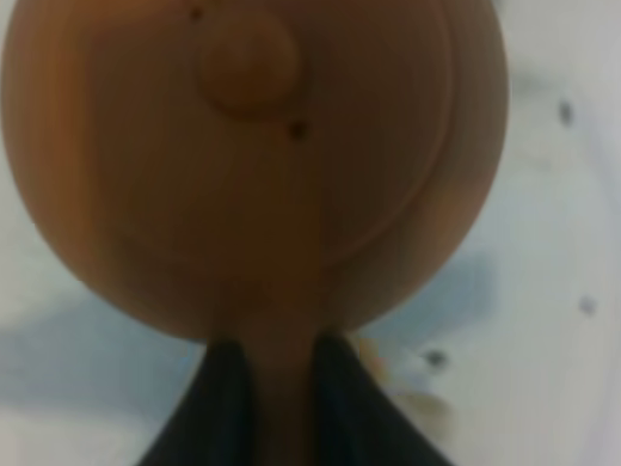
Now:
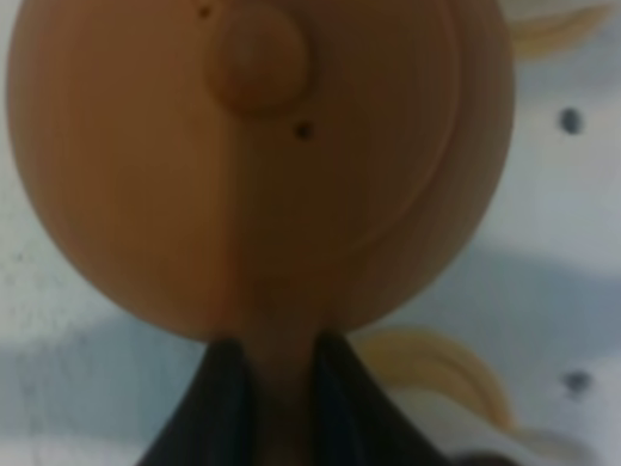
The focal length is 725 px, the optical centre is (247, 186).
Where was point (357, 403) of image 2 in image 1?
on the gripper
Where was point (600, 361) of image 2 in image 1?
[435, 330]
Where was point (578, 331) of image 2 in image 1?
[421, 306]
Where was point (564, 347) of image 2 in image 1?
[410, 317]
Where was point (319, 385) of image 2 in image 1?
on the gripper
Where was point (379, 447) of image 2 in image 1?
on the gripper
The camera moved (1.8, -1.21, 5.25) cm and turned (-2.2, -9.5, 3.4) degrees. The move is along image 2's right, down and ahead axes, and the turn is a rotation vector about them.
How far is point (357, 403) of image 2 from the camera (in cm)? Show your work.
In image 1: it moves with the camera, so can't triangulate
Estimated depth ≈ 9.3 cm
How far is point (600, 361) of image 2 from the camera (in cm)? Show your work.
In image 1: (435, 330)
Lens distortion: small
With the camera's turn undone = (435, 330) rotated by (2.2, 9.5, -3.4) degrees = (577, 293)
Shift in y = 293 − 361 = -68 px
Pixels from centre = 293 − 186 = 107 px
Depth = (focal length × move down − pixels from centre × move ahead) / shift = (725 × (-1.21) − 107 × 5.25) / (-68) = (-877.25 − 561.75) / (-68) = -1439 / (-68) = 21.2 cm
